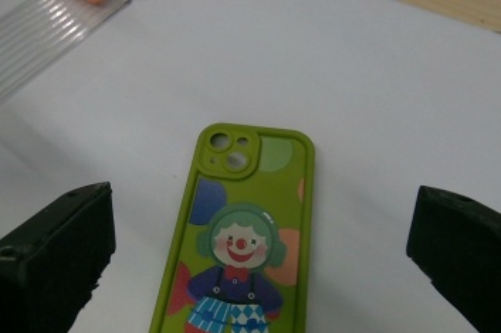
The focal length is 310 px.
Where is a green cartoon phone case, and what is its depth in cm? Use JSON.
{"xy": [233, 294], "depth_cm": 15.8}
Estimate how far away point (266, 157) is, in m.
0.193
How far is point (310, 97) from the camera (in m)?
0.225
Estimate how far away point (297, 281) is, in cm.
15.8
